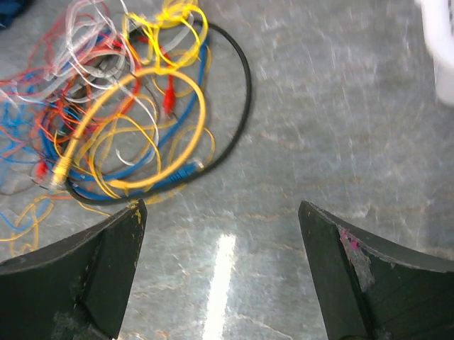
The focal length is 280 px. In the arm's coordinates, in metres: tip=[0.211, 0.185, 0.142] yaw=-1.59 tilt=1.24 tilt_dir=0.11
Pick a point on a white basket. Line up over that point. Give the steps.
White basket: pixel (435, 35)
Where the gripper would land: (269, 236)
Error right in the image ≈ 0.129 m
Error up in the image ≈ 0.103 m
Image right, in the arm's axes = (cos(yaw), sin(yaw)) = (cos(-1.59), sin(-1.59)) = (-0.019, -1.000)
Image up, in the arm's axes = (-sin(yaw), cos(yaw)) = (1.000, -0.019)
Move = error right × image right + error up × image up = 0.129 × (-0.019, -1.000) + 0.103 × (1.000, -0.019) = (0.101, -0.131) m
New position = tip + move = (0.211, 0.185) + (0.101, -0.131) = (0.312, 0.054) m
Distance to move = √(0.101² + (-0.131)²) = 0.165 m
Lined up before the move (within 0.02 m)? 0.165 ≥ 0.02, so no
